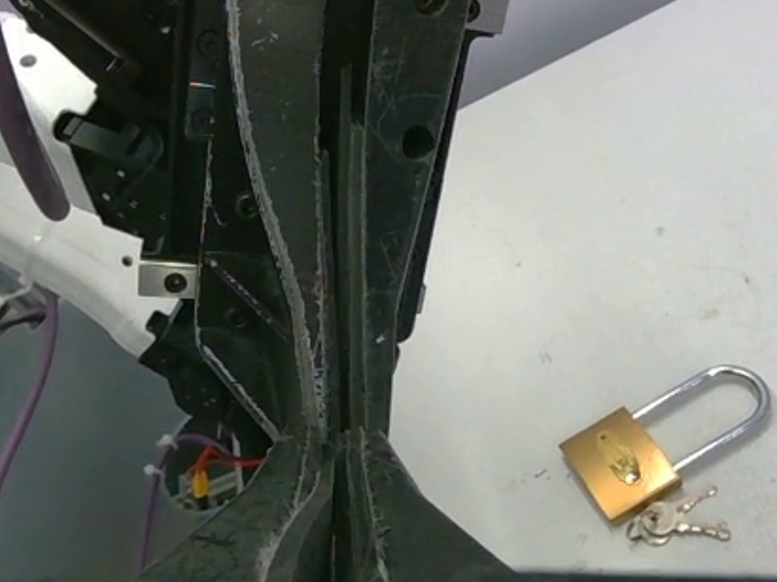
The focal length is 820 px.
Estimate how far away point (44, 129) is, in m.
0.33
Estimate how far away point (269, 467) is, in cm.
11.9
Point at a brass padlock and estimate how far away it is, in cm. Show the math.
Position in the image: (630, 475)
Edges: (585, 483), (766, 384)
Span in pixels = √((766 - 585)² + (483 - 384)²) = 206 px
Physical span ≈ 11.7 cm
Distance = focal length · physical span / span in pixels = 820 · 11.7 / 206 = 46.6 cm
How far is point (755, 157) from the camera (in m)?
0.56
